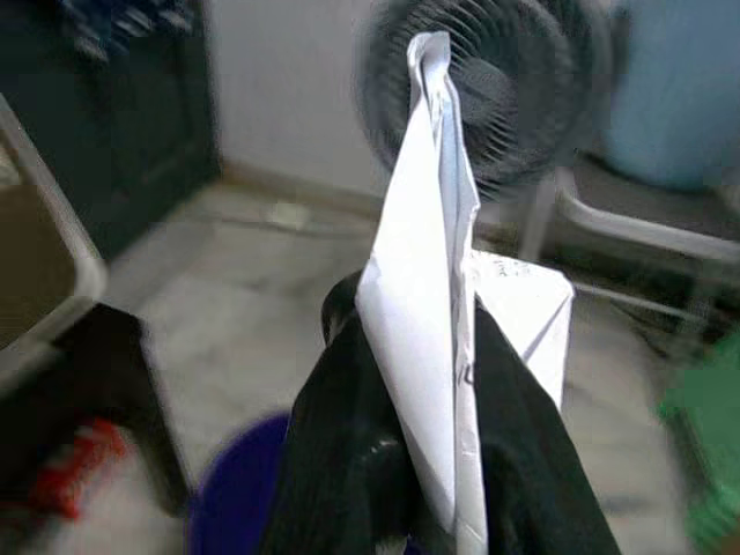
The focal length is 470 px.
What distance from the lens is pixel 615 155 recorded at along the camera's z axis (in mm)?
1028

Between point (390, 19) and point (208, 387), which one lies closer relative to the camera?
point (390, 19)

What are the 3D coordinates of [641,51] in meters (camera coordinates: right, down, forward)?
(0.548, -0.448, 0.945)

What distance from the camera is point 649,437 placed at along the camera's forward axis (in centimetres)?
94.8

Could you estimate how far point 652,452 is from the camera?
0.923 meters

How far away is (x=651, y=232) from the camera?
0.881 metres

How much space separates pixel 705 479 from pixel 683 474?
0.056 m

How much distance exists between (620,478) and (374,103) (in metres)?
0.819

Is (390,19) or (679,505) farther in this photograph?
(679,505)

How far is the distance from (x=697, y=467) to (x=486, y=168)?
803mm

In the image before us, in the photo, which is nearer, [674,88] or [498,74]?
[498,74]

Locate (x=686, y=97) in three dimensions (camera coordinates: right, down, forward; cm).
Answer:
(63.5, -35.3, 94.0)

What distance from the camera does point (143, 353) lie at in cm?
54.2

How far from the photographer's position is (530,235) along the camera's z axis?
3.480 ft

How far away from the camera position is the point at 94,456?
0.746 m

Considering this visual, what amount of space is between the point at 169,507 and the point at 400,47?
30.18 inches

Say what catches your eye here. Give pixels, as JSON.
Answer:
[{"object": "folded white paper", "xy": [434, 290]}, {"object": "bin", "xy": [237, 498]}]

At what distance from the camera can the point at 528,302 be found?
0.354 feet
